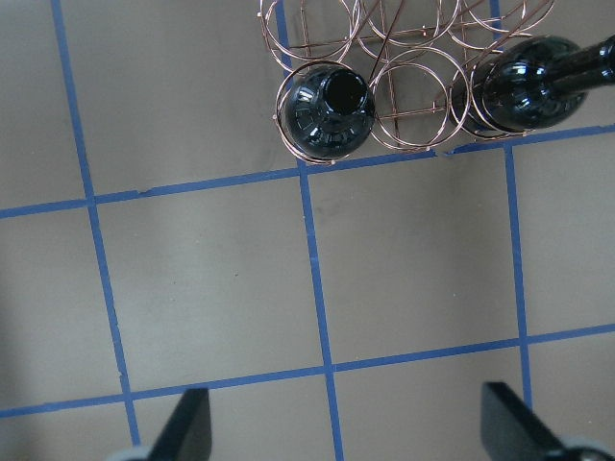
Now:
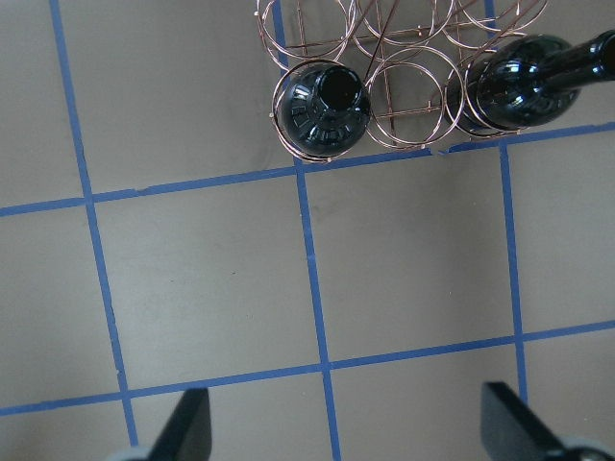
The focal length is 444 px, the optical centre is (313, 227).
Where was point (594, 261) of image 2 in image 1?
[599, 263]
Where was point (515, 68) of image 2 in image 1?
[522, 70]
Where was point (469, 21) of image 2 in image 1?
[474, 21]
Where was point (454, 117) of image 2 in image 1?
[459, 119]
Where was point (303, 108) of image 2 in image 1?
[307, 110]
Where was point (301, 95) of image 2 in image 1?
[305, 97]
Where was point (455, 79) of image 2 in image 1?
[461, 80]
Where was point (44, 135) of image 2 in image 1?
[46, 137]
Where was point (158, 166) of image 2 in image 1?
[160, 167]
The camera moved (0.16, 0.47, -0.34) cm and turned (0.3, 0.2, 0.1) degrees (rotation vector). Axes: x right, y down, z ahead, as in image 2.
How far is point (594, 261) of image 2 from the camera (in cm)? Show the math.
Same point in image 1: (599, 263)
Lens distortion: small
Without the rotation = (599, 263) rotated by (-0.3, -0.2, -0.1) degrees = (597, 265)
Shift in y = 265 - 261 = 4 px, too small to triangulate
Estimated depth ≈ 53.5 cm
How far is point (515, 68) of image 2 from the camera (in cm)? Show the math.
Same point in image 1: (522, 70)
Lens distortion: small
Without the rotation = (522, 70) rotated by (-0.3, -0.2, -0.1) degrees = (519, 73)
Shift in y = 73 - 68 = 5 px, too small to triangulate
Estimated depth ≈ 34.7 cm
